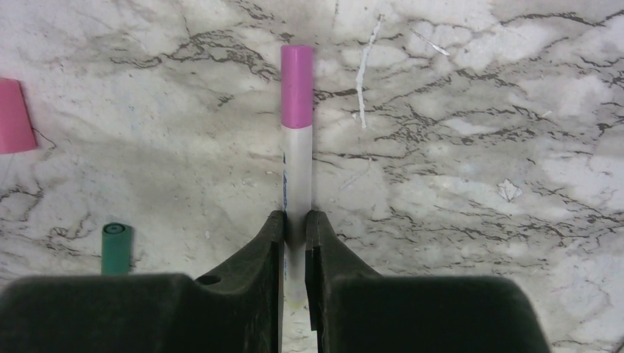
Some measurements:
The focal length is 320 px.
Camera distance of the surface at column 540, row 159? A rough figure will do.

Estimated at 137 millimetres.

Compute the depth of the surface at column 599, row 309 in camera coordinates. A rough figure will do.

It's roughly 164 millimetres from the lens.

Straight-line distance, the surface at column 540, row 159 to the surface at column 460, row 200? A rough figure will do.

About 37 millimetres apart.

Guess how far the surface at column 595, row 243 is from the lens. A rough figure will do.

Its depth is about 150 millimetres.

distance camera the surface at column 406, row 237
A rough figure will do.

Depth: 154 millimetres.

